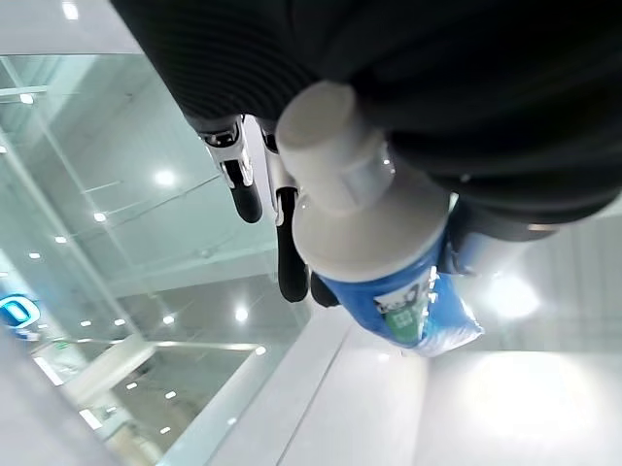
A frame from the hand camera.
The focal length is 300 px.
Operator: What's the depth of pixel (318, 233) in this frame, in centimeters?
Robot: It's about 8.4 centimeters away.
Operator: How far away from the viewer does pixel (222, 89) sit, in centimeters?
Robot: Looks like 6.1 centimeters.
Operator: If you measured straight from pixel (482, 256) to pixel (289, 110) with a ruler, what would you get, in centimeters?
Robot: 6.4 centimeters
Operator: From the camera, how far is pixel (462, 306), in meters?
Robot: I'd estimate 0.140 meters.
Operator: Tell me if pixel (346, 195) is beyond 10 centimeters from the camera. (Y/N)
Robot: N
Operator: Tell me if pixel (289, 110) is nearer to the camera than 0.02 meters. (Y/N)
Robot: N
